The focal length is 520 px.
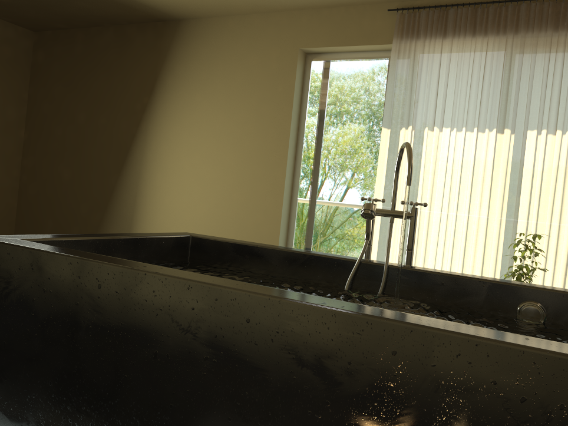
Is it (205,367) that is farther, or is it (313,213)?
(313,213)

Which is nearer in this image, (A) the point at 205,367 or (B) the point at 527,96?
(A) the point at 205,367

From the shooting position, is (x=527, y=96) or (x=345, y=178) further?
(x=345, y=178)

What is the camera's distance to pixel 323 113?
15.4ft

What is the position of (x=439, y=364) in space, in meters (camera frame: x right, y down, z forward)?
(0.28, 0.27, 0.95)

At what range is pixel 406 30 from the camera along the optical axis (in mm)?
4173

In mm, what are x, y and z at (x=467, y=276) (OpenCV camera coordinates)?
(649, 225, 1860)

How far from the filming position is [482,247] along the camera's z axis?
12.8ft

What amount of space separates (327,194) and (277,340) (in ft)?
11.9

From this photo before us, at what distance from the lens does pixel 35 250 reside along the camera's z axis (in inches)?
56.7

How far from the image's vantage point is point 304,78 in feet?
15.7

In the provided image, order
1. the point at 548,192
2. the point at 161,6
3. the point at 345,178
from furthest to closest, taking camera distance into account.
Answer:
the point at 161,6
the point at 345,178
the point at 548,192

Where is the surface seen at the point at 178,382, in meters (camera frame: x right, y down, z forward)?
(-0.24, 0.39, 1.21)

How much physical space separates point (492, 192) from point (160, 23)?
3.67 m

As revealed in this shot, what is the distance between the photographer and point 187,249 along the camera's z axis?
2.39 m

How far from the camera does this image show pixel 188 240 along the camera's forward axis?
2.39m

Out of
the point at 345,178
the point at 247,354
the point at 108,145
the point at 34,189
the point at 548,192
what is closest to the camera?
the point at 247,354

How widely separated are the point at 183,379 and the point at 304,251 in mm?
1047

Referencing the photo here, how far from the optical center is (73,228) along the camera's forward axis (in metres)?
5.84

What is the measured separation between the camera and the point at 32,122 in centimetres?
620

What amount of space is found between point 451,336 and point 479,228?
3.17 meters

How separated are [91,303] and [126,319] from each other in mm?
124

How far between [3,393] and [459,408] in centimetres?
124
